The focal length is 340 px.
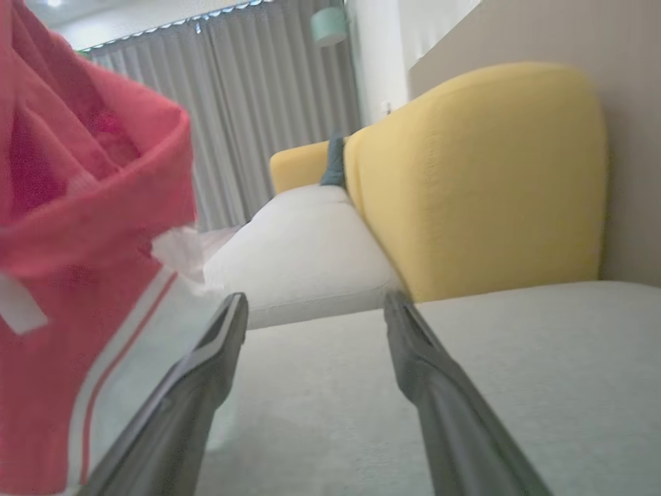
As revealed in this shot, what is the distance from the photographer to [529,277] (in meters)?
0.584

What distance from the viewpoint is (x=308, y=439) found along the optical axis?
0.262m

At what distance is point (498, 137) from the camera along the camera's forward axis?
531mm

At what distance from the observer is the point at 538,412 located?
0.842 feet

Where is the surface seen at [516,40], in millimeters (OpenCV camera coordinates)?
(417, -464, 803)

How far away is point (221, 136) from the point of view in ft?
12.157

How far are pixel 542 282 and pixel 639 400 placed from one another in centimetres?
36.0

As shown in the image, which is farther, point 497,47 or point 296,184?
point 296,184

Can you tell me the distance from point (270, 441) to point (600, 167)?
615 millimetres

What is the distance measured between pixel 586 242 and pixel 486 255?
167 mm

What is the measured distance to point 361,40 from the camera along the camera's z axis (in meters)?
2.912

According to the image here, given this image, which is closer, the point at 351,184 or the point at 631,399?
the point at 631,399

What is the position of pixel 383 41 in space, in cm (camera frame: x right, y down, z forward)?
(31.5, -124.5, 215.1)

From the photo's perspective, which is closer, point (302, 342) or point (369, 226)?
point (302, 342)

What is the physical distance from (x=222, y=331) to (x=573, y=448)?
26.3 cm

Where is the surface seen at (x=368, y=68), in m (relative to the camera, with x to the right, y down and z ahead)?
(0.296, -1.409, 2.790)

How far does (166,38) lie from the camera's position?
3.496m

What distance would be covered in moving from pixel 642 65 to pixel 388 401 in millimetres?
594

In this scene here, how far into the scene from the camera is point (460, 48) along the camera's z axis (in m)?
1.109

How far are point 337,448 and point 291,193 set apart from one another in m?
2.341

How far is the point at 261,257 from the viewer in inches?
34.97

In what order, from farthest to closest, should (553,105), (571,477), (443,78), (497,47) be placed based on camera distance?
(443,78) → (497,47) → (553,105) → (571,477)

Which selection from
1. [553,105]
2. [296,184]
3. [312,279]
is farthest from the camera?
[296,184]
